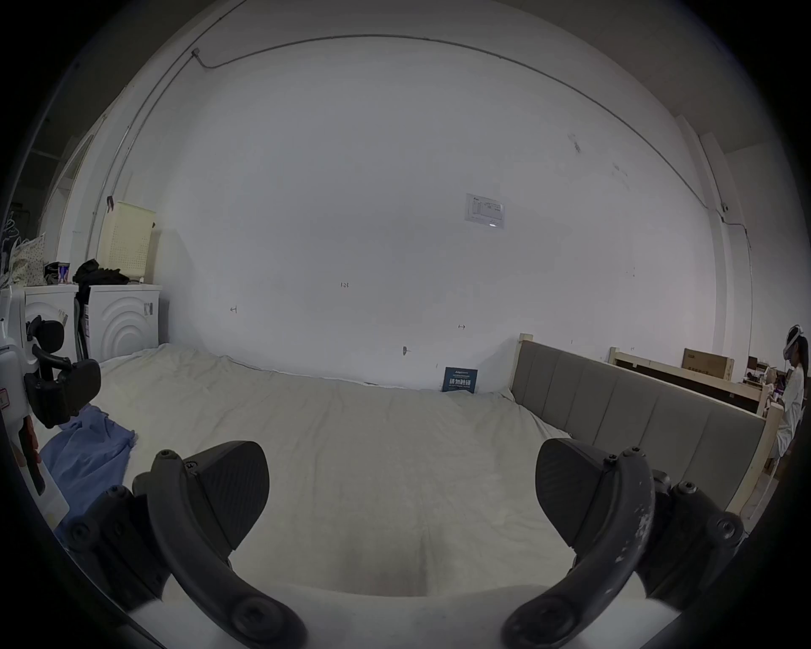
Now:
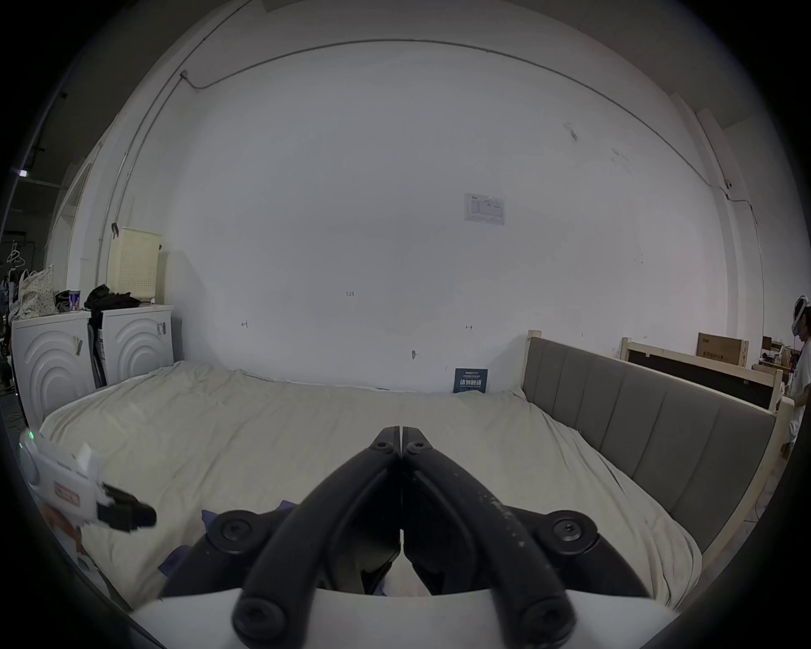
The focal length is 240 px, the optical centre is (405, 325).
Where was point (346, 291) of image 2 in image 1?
[341, 282]
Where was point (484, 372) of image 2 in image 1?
[474, 372]
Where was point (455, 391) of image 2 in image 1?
[444, 389]
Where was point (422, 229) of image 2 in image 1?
[422, 226]
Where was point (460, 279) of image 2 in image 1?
[455, 278]
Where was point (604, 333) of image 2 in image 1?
[593, 341]
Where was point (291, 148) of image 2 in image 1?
[296, 134]
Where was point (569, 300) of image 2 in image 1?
[560, 307]
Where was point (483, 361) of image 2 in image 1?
[474, 362]
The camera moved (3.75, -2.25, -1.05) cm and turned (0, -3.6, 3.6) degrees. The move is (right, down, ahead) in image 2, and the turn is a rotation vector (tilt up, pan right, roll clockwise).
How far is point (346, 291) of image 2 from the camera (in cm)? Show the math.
Same point in image 1: (341, 282)
Lens distortion: small
With the camera's turn undone = (341, 282) rotated by (0, 3.6, -3.6) degrees = (354, 286)
Shift in x = 354 - 346 = 8 px, too small to triangulate
Estimated depth: about 118.4 cm
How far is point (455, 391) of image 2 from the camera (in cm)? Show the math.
Same point in image 1: (444, 389)
Lens distortion: small
With the camera's turn undone = (444, 389) rotated by (0, 3.6, -3.6) degrees = (464, 387)
Shift in x = 464 - 455 = 9 px, too small to triangulate
Estimated depth: about 122.2 cm
